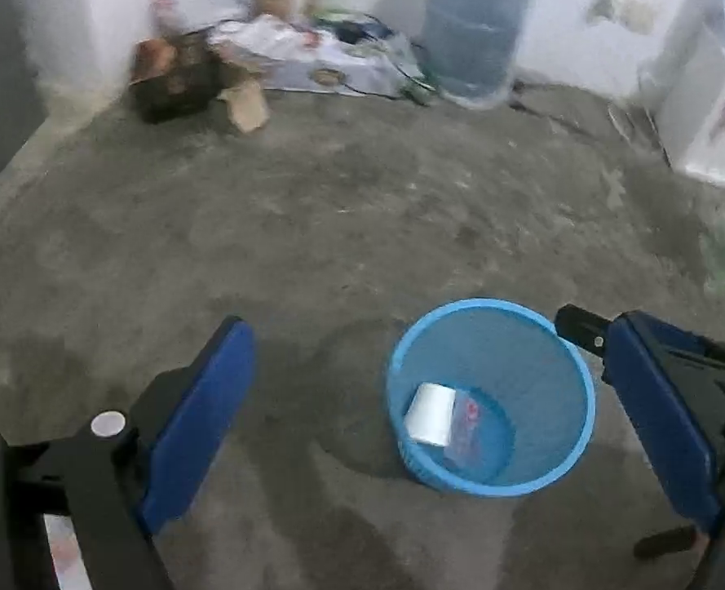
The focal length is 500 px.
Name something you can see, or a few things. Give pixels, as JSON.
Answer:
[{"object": "blue basket", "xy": [567, 435]}]

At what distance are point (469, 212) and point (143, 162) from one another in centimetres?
68.8

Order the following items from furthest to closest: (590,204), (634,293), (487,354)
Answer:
(590,204)
(634,293)
(487,354)

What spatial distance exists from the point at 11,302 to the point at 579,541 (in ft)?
3.305

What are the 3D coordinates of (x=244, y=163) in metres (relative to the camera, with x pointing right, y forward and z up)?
(-0.247, 0.990, 0.260)

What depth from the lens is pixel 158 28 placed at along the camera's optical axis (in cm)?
110.7

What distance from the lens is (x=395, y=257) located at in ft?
2.940

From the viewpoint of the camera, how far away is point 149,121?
1.040 meters

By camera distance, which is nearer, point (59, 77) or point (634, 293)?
point (634, 293)

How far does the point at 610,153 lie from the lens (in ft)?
3.731

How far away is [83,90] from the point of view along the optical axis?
1.060 m

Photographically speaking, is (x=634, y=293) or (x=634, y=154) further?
(x=634, y=154)

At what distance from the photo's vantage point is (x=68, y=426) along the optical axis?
26.34 inches

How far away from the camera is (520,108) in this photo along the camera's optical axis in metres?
1.196

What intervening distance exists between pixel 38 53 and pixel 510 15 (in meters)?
1.205

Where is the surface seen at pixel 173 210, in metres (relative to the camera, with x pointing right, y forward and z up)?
(-0.366, 0.911, 0.148)

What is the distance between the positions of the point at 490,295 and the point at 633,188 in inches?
20.95

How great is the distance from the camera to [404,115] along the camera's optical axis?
1122 millimetres
